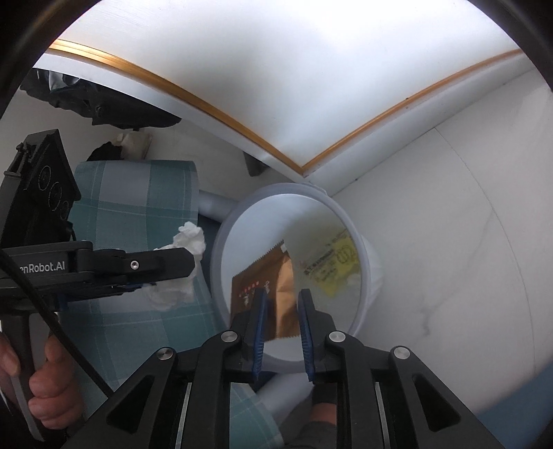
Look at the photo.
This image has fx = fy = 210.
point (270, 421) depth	209 mm
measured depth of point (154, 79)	118 mm
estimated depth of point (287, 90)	185 mm
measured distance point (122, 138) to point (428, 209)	1769 mm
